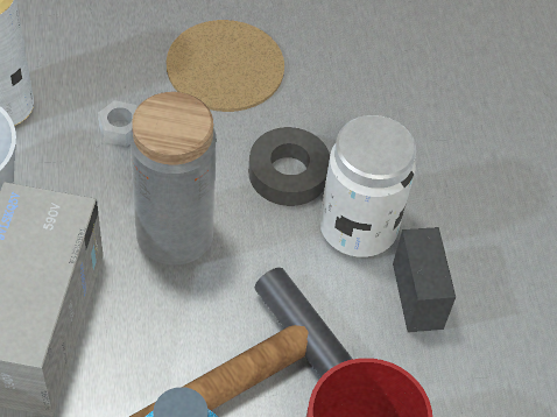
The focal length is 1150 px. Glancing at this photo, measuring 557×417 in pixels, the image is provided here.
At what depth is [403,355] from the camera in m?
0.85

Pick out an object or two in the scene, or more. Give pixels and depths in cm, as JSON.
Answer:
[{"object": "hammer", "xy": [213, 387], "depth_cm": 80.0}, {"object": "box", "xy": [423, 280], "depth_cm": 83.2}, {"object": "coaster", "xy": [225, 64], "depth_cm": 99.9}]

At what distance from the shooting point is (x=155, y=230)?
842 mm

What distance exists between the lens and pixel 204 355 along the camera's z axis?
0.84 metres

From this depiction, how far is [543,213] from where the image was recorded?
36.82 inches

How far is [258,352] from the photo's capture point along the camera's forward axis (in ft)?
2.68

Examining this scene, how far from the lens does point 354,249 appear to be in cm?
88.5

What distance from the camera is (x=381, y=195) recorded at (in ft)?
2.71
